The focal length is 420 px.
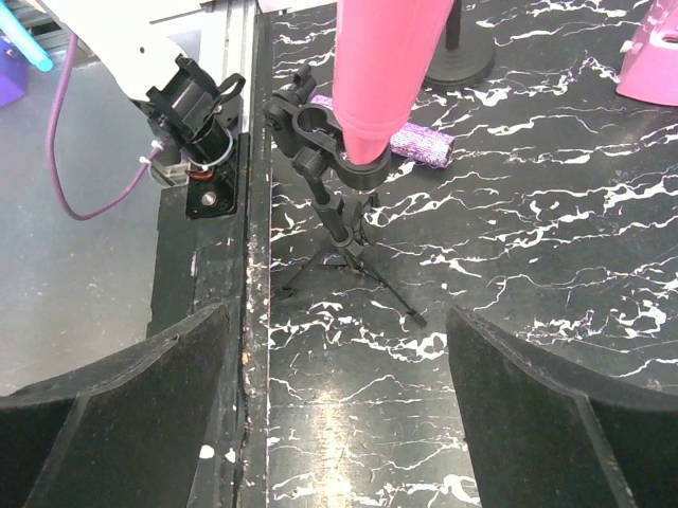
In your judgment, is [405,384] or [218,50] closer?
[405,384]

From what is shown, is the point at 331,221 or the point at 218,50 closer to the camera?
the point at 331,221

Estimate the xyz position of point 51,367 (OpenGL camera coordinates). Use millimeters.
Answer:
(-356, -135, -507)

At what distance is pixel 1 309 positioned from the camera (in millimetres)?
557

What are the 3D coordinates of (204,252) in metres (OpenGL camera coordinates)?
(-0.169, 0.007, -0.522)

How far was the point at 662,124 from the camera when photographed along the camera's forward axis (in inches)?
17.94

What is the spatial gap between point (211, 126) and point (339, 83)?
0.41m

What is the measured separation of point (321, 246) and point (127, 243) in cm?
27.1

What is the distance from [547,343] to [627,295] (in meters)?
0.09

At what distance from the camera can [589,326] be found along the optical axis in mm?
397

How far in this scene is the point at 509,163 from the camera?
477mm

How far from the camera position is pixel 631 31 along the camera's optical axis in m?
0.51

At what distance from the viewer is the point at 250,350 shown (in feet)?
1.54

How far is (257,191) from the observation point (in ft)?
1.79

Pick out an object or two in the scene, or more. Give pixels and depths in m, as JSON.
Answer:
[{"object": "clip", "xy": [310, 119], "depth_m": 0.222}, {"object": "pink box", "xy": [654, 48], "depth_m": 0.423}]

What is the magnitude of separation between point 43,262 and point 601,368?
0.69m

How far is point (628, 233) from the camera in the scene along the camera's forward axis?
421 mm

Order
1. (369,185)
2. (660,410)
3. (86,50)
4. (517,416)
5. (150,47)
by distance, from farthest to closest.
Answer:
(86,50)
(150,47)
(369,185)
(517,416)
(660,410)
